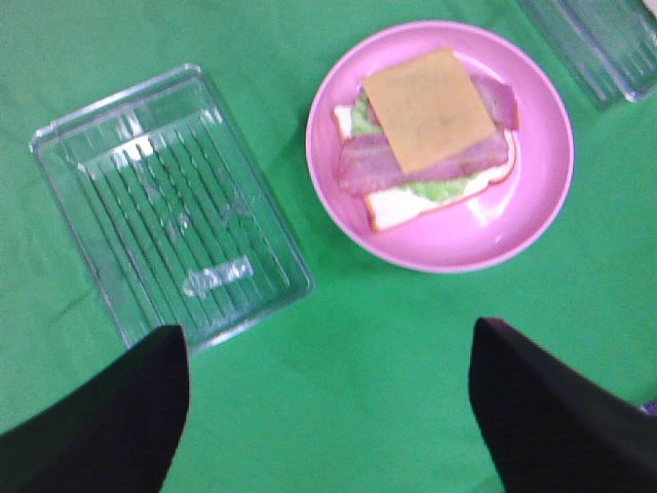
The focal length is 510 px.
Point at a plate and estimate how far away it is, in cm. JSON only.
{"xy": [479, 231], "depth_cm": 41.0}
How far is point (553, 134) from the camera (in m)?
0.41
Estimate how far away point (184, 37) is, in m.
0.43
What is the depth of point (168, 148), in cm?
41.4
